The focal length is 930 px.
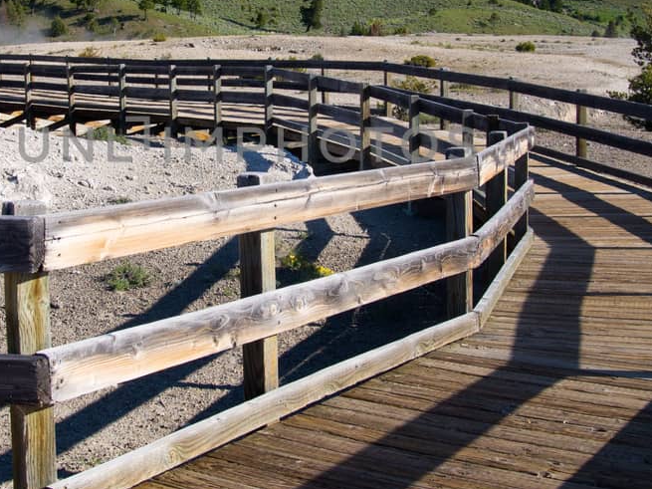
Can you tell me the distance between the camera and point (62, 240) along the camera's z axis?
120 inches

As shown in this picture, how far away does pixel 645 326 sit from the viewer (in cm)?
601

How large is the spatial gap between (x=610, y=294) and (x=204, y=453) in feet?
12.4

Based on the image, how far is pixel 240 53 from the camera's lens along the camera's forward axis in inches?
1575

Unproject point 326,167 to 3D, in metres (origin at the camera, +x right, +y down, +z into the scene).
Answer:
(0.00, -1.27, 15.22)

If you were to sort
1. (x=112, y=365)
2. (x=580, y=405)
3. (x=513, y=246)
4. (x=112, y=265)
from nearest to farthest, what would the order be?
(x=112, y=365)
(x=580, y=405)
(x=513, y=246)
(x=112, y=265)

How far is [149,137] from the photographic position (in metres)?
18.8

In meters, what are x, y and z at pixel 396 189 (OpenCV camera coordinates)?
(0.38, -0.30, 5.06)

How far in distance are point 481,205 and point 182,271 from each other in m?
3.37

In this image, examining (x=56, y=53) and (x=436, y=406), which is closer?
(x=436, y=406)

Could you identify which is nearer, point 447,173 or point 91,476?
point 91,476

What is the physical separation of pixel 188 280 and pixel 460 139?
178 inches

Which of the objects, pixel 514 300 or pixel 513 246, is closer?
pixel 514 300

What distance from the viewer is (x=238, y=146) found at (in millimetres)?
17014

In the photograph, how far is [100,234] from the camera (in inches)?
127

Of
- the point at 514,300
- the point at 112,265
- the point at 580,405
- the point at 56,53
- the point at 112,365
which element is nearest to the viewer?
the point at 112,365

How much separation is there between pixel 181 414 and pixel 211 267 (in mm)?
3501

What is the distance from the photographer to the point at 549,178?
39.6 ft

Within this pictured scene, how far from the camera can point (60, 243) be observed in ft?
9.97

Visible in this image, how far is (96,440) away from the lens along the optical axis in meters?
6.58

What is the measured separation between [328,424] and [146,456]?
0.99 metres

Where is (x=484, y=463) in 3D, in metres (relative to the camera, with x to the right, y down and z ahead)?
(0.63, 0.87, 3.93)

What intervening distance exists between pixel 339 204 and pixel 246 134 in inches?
520
